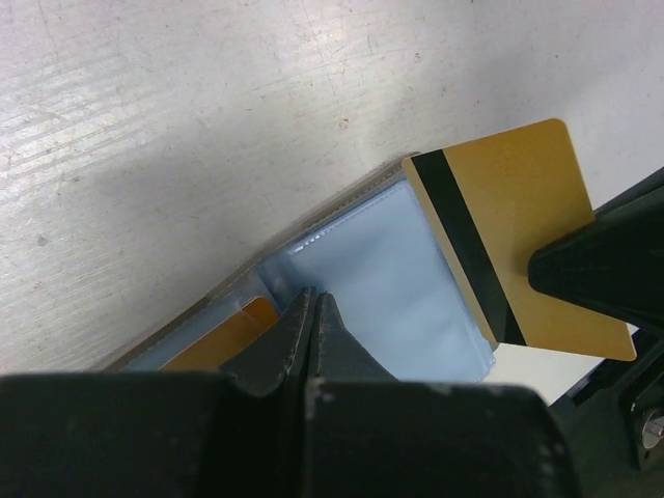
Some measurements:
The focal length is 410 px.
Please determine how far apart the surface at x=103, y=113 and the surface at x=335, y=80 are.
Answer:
7.8cm.
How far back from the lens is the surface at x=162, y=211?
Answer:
13.0cm.
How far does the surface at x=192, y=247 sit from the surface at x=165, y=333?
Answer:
3.0cm.
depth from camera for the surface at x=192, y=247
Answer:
13.5cm.
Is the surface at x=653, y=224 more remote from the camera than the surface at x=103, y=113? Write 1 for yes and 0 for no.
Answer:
0
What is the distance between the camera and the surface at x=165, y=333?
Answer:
13.6cm.
